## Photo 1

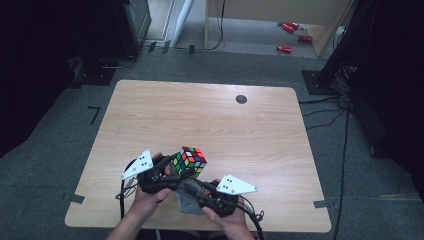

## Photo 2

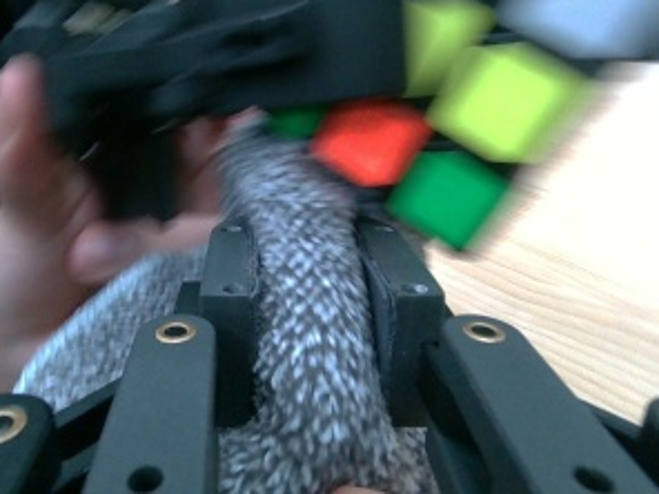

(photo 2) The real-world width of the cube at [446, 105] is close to 1.7 centimeters.
